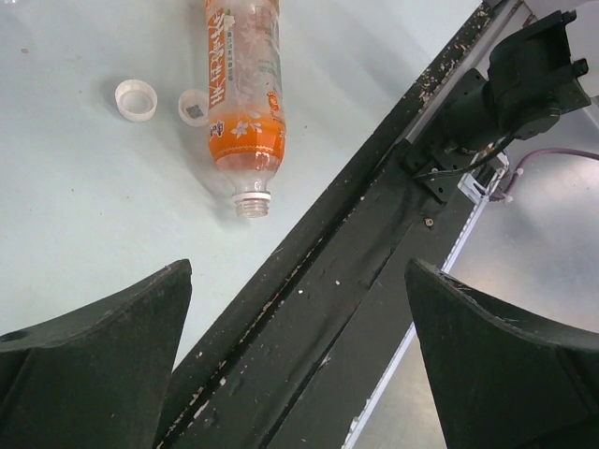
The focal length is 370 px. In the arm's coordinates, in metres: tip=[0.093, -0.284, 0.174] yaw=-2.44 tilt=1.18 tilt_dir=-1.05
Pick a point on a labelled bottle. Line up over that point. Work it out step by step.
Labelled bottle: at (246, 136)
Going straight down, the gripper lands at: (217, 298)
Offset right in the image ~ 0.003 m
Offset up in the image ~ 0.115 m
Image right, in the arm's axes = (cos(yaw), sin(yaw)) = (cos(-2.44), sin(-2.44)) = (-0.764, -0.645)
Image up, in the arm's axes = (-sin(yaw), cos(yaw)) = (0.645, -0.764)
Move = offset right * image right + offset up * image up = 0.003 * (-0.764, -0.645) + 0.115 * (0.645, -0.764) = (0.072, -0.090) m
Target = tip + move = (0.093, -0.284) + (0.072, -0.090) = (0.165, -0.374) m
Length of the move = sqrt(0.072**2 + (-0.090)**2) = 0.115 m
Already lined up (within 0.02 m)? 0.115 >= 0.02, so no
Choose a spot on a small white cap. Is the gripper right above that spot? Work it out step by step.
Small white cap: at (136, 97)
Going straight down, the gripper lands at: (217, 298)
Offset right in the image ~ -0.078 m
Offset up in the image ~ 0.162 m
Image right, in the arm's axes = (cos(yaw), sin(yaw)) = (cos(-2.44), sin(-2.44)) = (-0.764, -0.645)
Image up, in the arm's axes = (-sin(yaw), cos(yaw)) = (0.645, -0.764)
Move = offset right * image right + offset up * image up = -0.078 * (-0.764, -0.645) + 0.162 * (0.645, -0.764) = (0.164, -0.073) m
Target = tip + move = (0.093, -0.284) + (0.164, -0.073) = (0.257, -0.357) m
Length of the move = sqrt(0.164**2 + (-0.073)**2) = 0.180 m
Lined up (within 0.02 m)? 0.180 >= 0.02, so no
